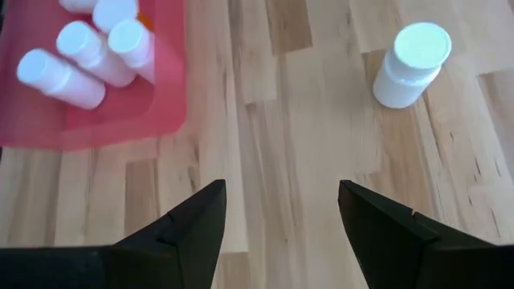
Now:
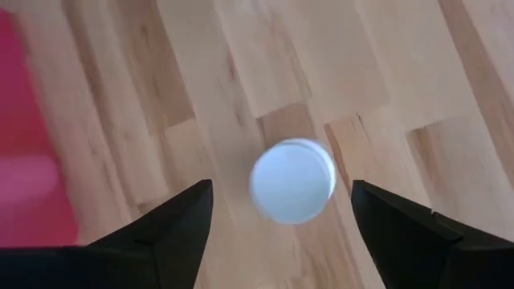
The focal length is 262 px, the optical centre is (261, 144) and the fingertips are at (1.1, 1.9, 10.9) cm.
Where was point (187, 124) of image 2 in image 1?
[305, 50]
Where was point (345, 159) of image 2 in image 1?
[428, 90]
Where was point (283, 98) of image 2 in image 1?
[385, 42]
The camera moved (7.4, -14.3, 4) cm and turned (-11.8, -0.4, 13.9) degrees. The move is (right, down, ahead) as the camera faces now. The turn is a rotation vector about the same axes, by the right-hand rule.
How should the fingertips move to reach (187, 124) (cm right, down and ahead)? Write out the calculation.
Same point in image 1: (305, 50)
Lens distortion: small
Without the rotation = (305, 50) rotated by (11.8, 0.4, -13.9) degrees = (278, -26)
Disparity in y = -26 - 124 = -150 px
Pixels from centre = -26 - 144 = -170 px
Depth = (focal length * move down - pixels from centre * move ahead) / disparity = (262 * (-14.3) - (-170) * 4) / (-150) = (-3746.6 - (-680)) / (-150) = -3066.6 / (-150) = 20.4 cm
Right of the camera = (x - centre x) * depth / focal length = (187 - 261) * 20.4 / 262 = -5.8 cm
Down from the camera = (y - centre y) * depth / focal length = (124 - 144) * 20.4 / 262 = -1.6 cm
Offset = (right, down, depth) - fingertips = (-5.8, -1.6, 20.4) - (1.1, 1.9, 10.9) = (-6.9, -3.5, 9.5) cm
Would the fingertips close on that exact spot? no
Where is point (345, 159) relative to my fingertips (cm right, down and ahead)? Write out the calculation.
Same point in image 1: (428, 90)
Lens distortion: small
Without the rotation = (428, 90) rotated by (11.8, 0.4, -13.9) degrees = (419, -13)
Disparity in y = -13 - 159 = -172 px
Pixels from centre = -13 - 144 = -157 px
Depth = (focal length * move down - pixels from centre * move ahead) / disparity = (262 * (-14.3) - (-157) * 4) / (-172) = (-3746.6 - (-628)) / (-172) = -3118.6 / (-172) = 18.1 cm
Right of the camera = (x - centre x) * depth / focal length = (345 - 261) * 18.1 / 262 = 5.8 cm
Down from the camera = (y - centre y) * depth / focal length = (159 - 144) * 18.1 / 262 = 1.0 cm
Offset = (right, down, depth) - fingertips = (5.8, 1.0, 18.1) - (1.1, 1.9, 10.9) = (4.7, -0.9, 7.2) cm
Would the fingertips close on that exact spot? no
